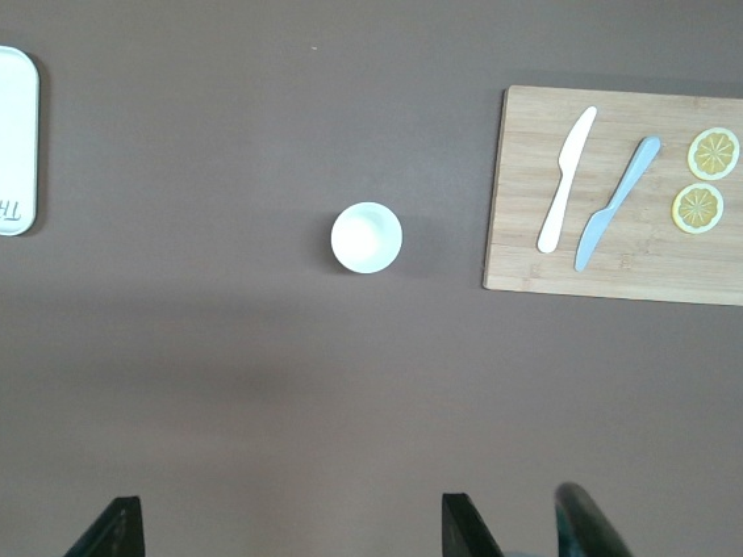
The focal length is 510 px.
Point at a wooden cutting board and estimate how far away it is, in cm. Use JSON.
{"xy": [645, 259], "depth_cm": 61.5}
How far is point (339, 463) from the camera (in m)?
0.681
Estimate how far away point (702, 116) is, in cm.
58.8
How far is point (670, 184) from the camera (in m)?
0.600
